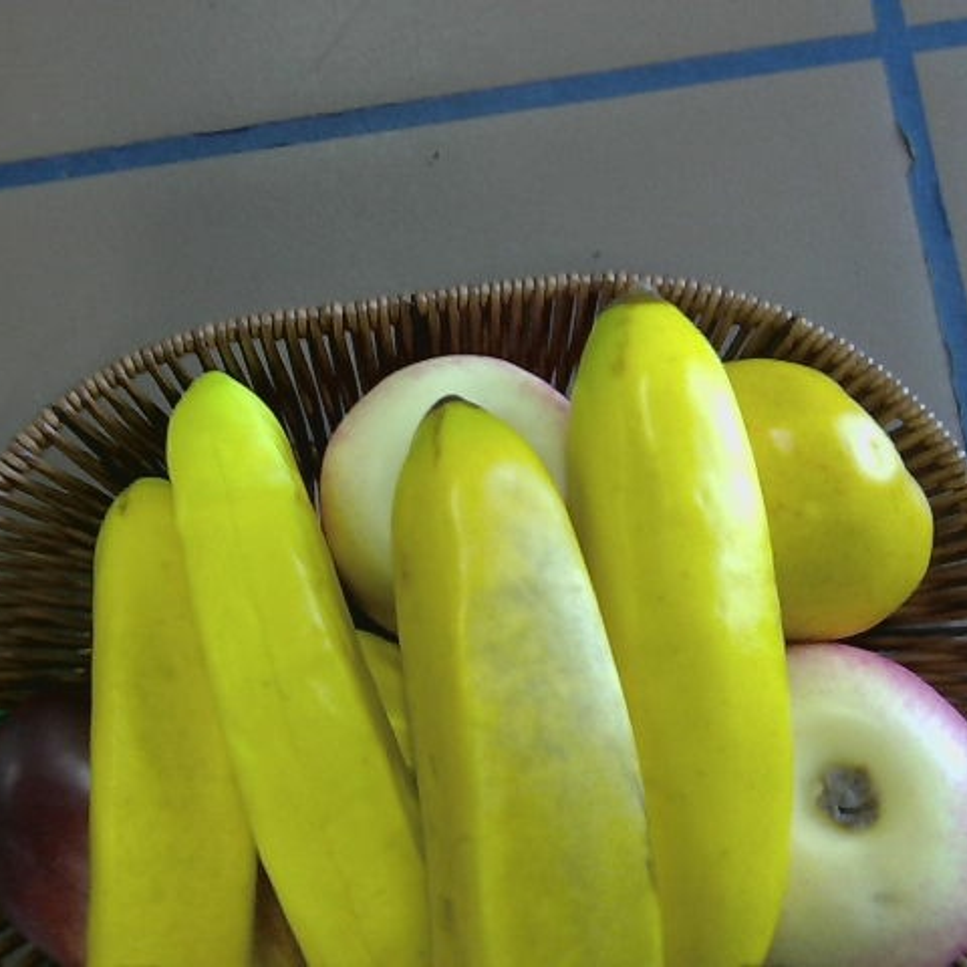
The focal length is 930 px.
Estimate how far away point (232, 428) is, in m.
0.242
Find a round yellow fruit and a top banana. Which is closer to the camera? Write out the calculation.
Round yellow fruit: pixel (849, 514), depth ≈ 21.7 cm
Top banana: pixel (665, 498), depth ≈ 19.1 cm
Comparison: 19.1 < 21.7
Closer: top banana
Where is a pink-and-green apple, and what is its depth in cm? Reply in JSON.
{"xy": [893, 877], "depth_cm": 20.1}
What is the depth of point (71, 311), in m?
0.322
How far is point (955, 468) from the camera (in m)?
0.255
